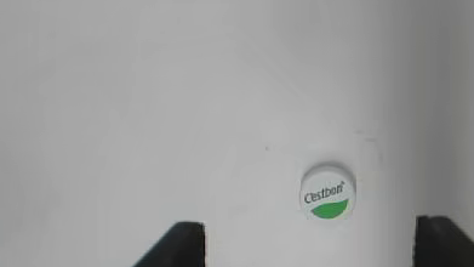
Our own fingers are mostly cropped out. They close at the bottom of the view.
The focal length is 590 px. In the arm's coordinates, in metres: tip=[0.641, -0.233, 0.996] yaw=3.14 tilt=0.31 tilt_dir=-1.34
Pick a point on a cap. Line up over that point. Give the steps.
Cap: pixel (326, 189)
Going straight down, the gripper lands at: (331, 138)
Offset right in the image ≈ -0.003 m
Offset up in the image ≈ -0.028 m
Image right, in the arm's axes = (cos(yaw), sin(yaw)) = (cos(3.14), sin(3.14)) = (-1.000, 0.002)
Image up, in the arm's axes = (-sin(yaw), cos(yaw)) = (-0.002, -1.000)
Move = offset right × image right + offset up × image up = -0.003 × (-1.000, 0.002) + (-0.028) × (-0.002, -1.000) = (0.003, 0.028) m
New position = tip + move = (0.641, -0.233) + (0.003, 0.028) = (0.644, -0.205) m
Distance to move = √(0.003² + 0.028²) = 0.028 m
Lined up before moving (within 0.02 m)? 0.028 ≥ 0.02, so no
